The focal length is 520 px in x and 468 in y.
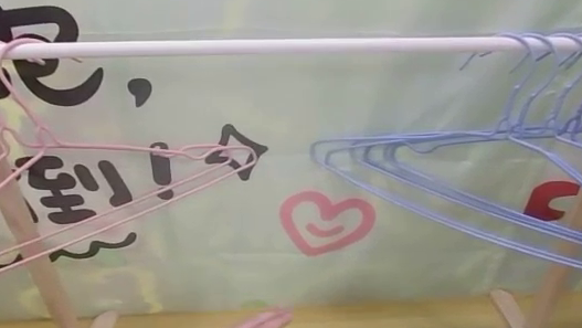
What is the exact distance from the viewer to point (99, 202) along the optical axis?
2.023 ft

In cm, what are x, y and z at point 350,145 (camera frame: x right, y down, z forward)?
(7.2, -2.2, 61.3)

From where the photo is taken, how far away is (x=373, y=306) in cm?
78.1

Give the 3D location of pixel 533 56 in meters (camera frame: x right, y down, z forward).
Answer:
(0.209, -0.101, 0.450)

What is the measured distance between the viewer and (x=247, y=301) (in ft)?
2.574

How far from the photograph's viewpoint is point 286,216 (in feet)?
2.197

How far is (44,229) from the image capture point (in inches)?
25.11

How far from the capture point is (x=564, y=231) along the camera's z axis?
541 millimetres

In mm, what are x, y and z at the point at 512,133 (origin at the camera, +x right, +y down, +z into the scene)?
(208, -31, 480)

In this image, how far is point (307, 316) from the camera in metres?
0.800

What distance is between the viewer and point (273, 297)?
768 mm

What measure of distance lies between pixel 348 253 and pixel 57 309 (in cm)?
36.9

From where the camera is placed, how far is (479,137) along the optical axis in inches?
20.38
